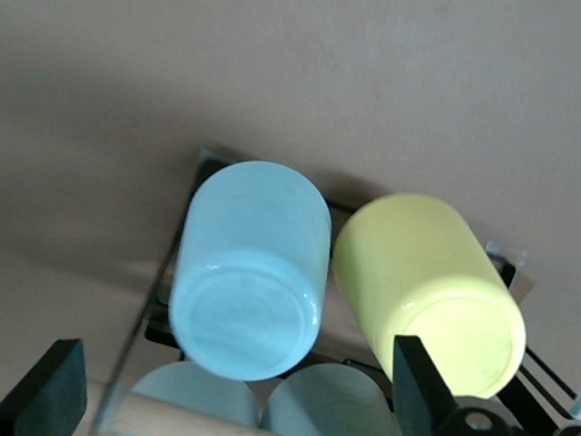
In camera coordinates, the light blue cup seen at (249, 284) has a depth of 194 millimetres.
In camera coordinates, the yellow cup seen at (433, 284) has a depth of 198 millimetres.
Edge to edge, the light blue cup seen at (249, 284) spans 61 millimetres.
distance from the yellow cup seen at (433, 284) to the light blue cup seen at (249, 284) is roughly 70 millimetres
